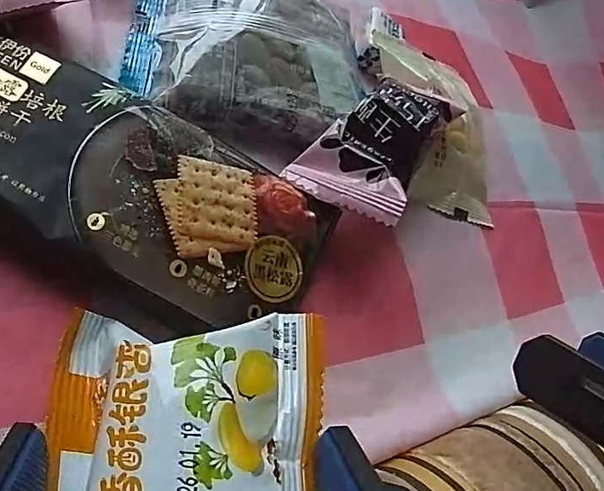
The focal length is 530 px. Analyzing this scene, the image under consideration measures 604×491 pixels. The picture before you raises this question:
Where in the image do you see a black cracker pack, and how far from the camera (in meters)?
[103,170], 0.132 meters

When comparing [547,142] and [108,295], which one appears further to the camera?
[547,142]

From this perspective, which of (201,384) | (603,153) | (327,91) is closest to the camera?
(201,384)

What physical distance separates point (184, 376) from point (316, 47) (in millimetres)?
131

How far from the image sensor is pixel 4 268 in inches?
4.85

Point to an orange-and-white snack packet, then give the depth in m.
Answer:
(188,434), 0.106 m

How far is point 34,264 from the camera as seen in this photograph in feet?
0.419

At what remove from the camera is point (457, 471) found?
14.7cm

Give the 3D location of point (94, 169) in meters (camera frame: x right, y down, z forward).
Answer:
(-0.054, -0.021, 0.131)

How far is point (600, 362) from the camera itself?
5.28 inches

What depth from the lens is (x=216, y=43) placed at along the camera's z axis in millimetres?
166

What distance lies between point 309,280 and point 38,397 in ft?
0.277

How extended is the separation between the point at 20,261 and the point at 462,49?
0.268 meters

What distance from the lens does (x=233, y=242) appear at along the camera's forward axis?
0.143m

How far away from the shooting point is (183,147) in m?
0.145

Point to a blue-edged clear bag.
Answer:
(239, 59)

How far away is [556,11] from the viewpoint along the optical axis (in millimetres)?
358

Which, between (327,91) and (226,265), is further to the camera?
(327,91)

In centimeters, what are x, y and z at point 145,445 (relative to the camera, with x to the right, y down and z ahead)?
(-3.3, 4.4, 10.5)

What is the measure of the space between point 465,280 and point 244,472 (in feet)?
0.452
